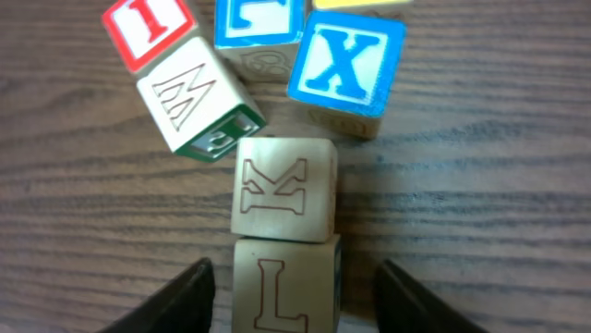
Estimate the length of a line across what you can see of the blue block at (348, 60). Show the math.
Actual size ≈ 2.9 cm
Opposite edges: (300, 49), (395, 72)
Apparent size = √((395 - 300)² + (72 - 49)²) = 98 px
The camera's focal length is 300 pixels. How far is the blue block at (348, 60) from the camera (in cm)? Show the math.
Depth = focal length · actual size / apparent size = 300 · 2.9 / 98 = 8.9 cm
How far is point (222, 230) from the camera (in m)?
0.123
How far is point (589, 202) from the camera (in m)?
0.098
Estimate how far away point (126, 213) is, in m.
0.134
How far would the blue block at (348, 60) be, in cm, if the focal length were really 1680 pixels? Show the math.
Depth = focal length · actual size / apparent size = 1680 · 2.9 / 98 = 49.7 cm
